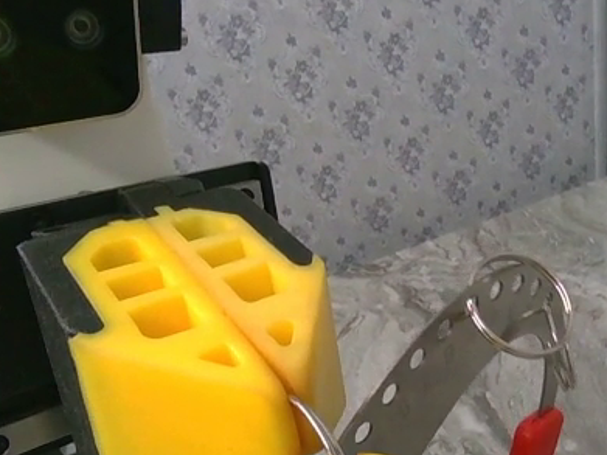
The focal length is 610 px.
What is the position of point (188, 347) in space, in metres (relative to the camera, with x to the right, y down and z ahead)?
(-0.019, 0.020, 0.100)

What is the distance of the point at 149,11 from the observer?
15.1cm

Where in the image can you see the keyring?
(483, 329)

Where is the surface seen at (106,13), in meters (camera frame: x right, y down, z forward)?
(-0.044, -0.047, 0.140)

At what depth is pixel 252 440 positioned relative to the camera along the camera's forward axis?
0.094m

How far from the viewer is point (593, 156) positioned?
85.5 centimetres

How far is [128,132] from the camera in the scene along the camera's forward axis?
0.503 feet

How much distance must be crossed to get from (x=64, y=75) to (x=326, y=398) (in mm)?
91

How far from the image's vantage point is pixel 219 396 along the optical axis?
0.307ft

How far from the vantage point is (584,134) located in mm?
836

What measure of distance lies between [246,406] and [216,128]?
635mm

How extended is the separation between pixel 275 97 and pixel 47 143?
58.2 cm

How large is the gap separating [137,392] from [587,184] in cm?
81.5

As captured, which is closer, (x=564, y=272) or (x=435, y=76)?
(x=564, y=272)

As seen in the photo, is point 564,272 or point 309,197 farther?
point 309,197

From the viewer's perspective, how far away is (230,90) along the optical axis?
0.695m

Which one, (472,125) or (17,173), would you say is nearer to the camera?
(17,173)

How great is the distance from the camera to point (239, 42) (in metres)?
0.679
